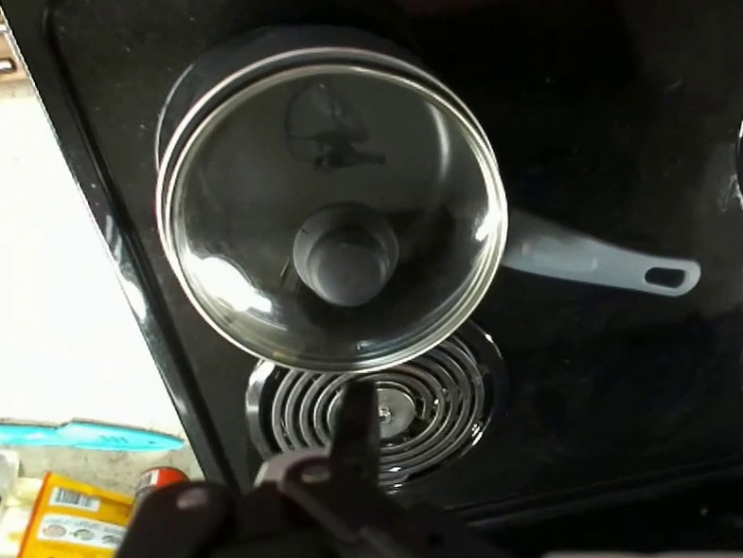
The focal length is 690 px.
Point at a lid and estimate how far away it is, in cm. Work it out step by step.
Pixel: (333, 214)
Edges: (185, 288), (488, 146)
Span in the image = sqrt((488 - 185)^2 + (288 - 146)^2) = 335 px
Real span ≈ 19.1 cm
Distance = focal length * real span / span in the image = 690 * 19.1 / 335 = 39.3 cm
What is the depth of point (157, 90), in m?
0.43
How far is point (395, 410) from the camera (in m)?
0.62
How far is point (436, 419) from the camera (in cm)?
63.6
